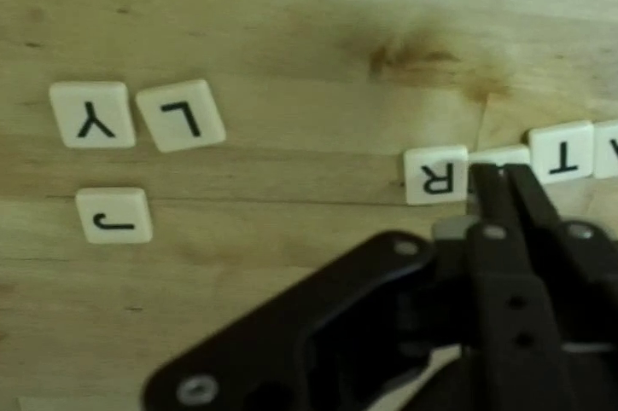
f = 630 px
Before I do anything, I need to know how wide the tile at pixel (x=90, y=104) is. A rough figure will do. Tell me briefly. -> Roughly 19 millimeters.
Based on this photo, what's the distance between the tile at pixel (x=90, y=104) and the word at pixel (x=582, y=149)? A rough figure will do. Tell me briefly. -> roughly 138 millimeters
